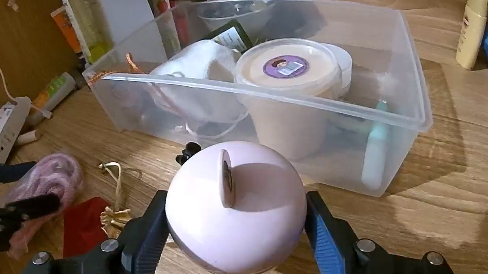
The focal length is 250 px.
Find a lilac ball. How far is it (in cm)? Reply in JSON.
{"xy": [236, 209], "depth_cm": 8.8}
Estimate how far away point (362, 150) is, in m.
0.122
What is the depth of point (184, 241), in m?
0.089
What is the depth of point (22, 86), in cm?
31.7
